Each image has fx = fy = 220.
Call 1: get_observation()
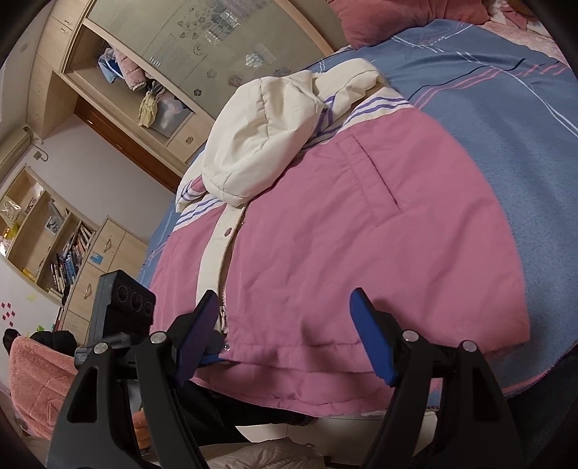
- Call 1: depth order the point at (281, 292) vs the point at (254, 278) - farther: the point at (254, 278)
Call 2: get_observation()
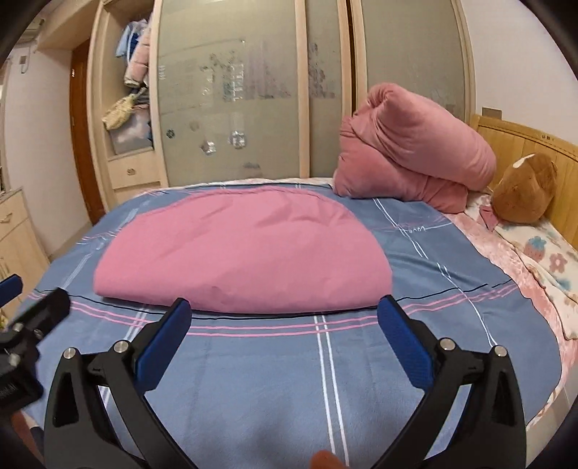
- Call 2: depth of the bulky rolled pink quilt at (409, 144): 0.59 m
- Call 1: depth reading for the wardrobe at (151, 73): 0.84 m
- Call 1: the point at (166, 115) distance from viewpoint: 1.18 m
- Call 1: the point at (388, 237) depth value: 0.15 m
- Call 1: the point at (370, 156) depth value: 0.20 m
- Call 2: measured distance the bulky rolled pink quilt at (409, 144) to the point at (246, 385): 0.74 m
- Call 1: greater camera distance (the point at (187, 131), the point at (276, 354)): the point at (187, 131)
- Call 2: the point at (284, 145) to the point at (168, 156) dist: 0.62 m
